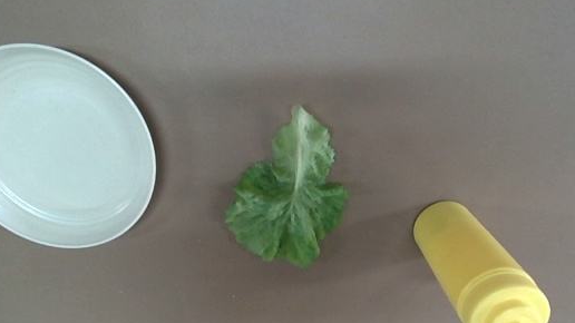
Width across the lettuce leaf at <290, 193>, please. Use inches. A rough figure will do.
4 inches
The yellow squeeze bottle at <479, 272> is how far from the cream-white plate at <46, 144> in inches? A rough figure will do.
16 inches
